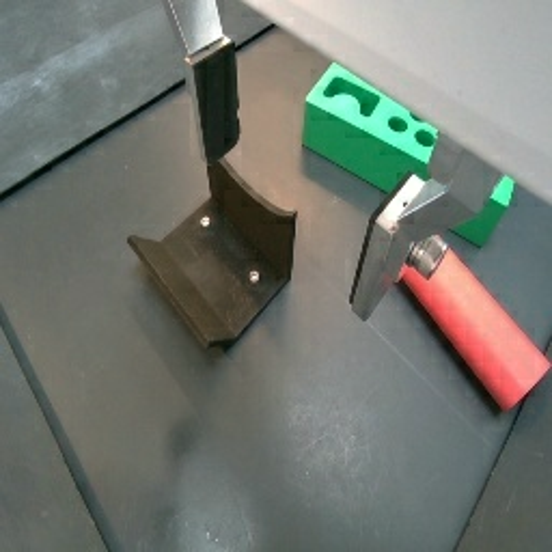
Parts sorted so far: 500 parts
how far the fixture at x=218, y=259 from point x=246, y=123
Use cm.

Around 17.8 centimeters.

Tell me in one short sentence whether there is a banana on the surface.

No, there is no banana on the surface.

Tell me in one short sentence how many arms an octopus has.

An octopus has eight arms.

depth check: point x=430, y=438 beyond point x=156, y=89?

No.

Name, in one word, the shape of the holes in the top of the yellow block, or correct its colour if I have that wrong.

Green

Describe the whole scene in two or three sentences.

Two gripper fingers reach in over a dark grey flat surface. Near them are a black bracket-like holder with two screws, a green block with holes in its top, and a red cylinder with a metal fitting at one end. A pale grey shape covers the top right corner of the view.

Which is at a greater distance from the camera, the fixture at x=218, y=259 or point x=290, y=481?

The fixture at x=218, y=259.

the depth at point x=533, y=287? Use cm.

Around 34.3 centimeters.

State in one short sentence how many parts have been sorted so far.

So far, 500 parts have been sorted.

